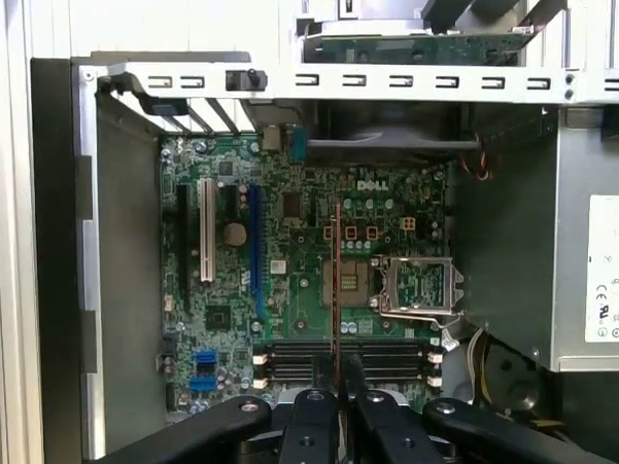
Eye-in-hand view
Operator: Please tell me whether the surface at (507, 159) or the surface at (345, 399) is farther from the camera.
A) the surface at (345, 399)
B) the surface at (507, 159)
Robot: B
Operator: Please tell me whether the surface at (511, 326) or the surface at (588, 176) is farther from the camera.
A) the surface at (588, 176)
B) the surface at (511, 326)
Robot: B
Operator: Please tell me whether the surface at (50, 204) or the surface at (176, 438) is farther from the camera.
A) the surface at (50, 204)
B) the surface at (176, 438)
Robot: A
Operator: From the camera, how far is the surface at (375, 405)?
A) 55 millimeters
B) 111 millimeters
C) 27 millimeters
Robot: B
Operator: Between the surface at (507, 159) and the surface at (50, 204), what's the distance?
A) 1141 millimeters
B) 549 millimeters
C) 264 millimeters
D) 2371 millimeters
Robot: C
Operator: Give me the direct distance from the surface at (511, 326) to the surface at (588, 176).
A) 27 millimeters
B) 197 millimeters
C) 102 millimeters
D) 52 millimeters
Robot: C
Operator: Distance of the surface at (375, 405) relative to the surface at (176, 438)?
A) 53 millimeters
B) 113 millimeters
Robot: A
